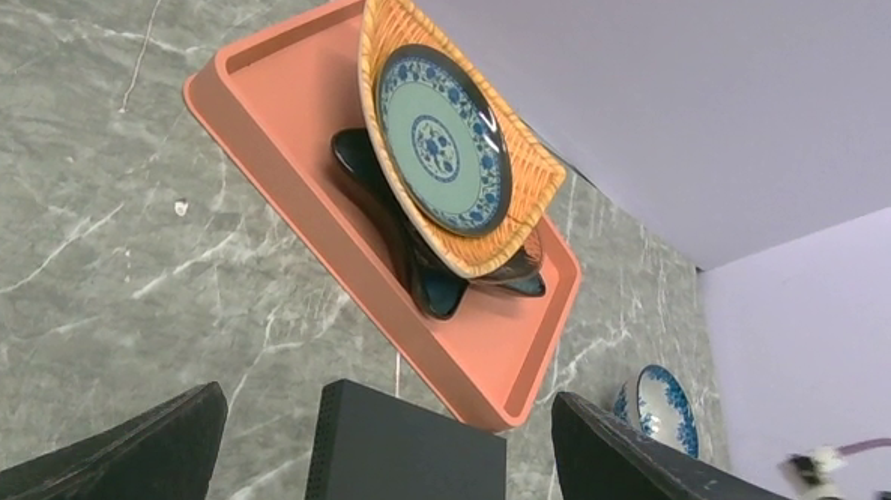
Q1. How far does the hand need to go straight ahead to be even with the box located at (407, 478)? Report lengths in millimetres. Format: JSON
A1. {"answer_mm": 92}

